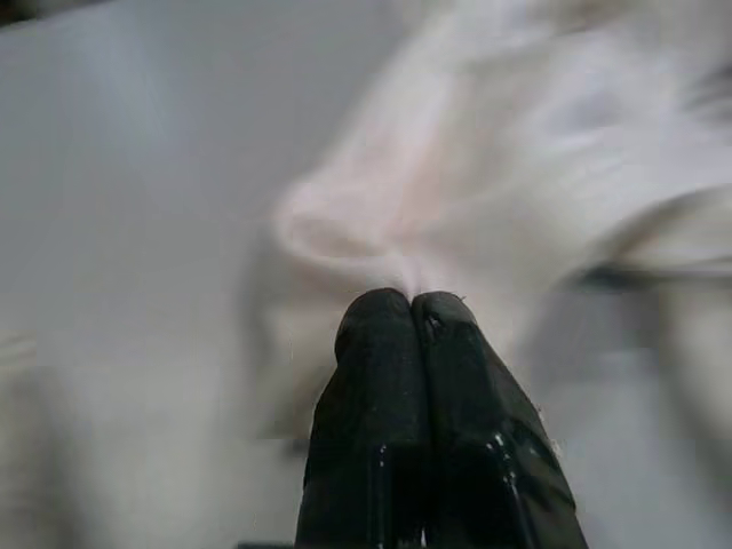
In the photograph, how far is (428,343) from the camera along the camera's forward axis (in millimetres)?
74

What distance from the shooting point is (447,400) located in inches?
2.47

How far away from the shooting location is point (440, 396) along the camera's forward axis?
0.209ft

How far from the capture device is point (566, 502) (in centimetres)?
5.8

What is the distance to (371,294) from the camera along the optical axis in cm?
9.2

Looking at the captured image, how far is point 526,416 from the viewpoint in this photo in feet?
0.204

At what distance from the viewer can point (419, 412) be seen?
6.1 cm
